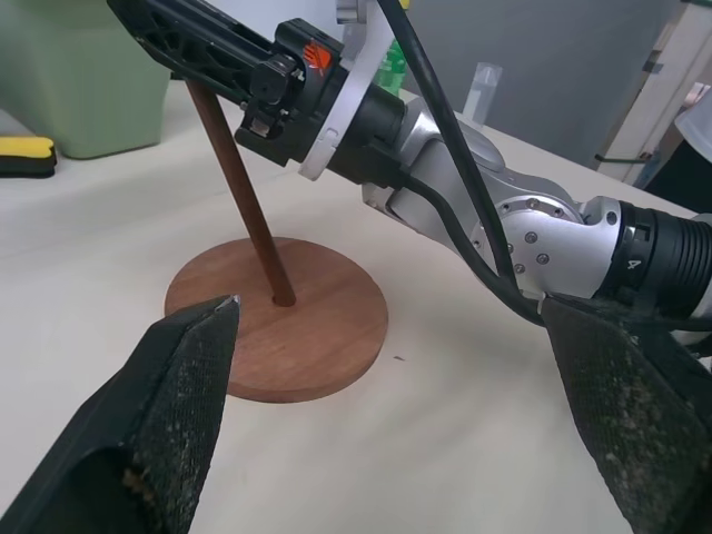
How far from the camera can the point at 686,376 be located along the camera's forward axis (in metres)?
0.064

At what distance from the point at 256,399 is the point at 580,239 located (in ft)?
0.595

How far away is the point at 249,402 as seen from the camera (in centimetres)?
23.5

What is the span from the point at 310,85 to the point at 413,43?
0.164 feet

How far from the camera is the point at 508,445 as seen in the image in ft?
0.802

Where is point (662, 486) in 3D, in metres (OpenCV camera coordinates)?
(0.044, 0.032, 0.064)

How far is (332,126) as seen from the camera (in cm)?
18.2

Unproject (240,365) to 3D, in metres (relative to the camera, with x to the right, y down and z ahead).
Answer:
(-0.065, 0.052, 0.241)

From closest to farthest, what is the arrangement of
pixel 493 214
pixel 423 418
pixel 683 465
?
pixel 683 465, pixel 493 214, pixel 423 418

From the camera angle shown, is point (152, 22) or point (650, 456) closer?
point (650, 456)

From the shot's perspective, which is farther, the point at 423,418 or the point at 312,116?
the point at 423,418

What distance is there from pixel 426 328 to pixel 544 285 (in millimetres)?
106

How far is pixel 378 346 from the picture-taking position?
272 mm

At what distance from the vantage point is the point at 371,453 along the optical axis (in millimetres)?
225

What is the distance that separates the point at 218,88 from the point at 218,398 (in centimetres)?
14.6

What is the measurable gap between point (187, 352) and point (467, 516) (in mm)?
189

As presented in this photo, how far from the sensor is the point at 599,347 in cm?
7.9

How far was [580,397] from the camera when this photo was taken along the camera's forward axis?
0.086m

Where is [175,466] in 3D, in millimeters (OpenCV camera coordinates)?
(-28, 30, 66)

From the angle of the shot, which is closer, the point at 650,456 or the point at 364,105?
the point at 650,456

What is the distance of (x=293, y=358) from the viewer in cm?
25.1

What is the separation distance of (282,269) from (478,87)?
496mm

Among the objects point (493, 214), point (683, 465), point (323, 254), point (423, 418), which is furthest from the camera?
point (323, 254)
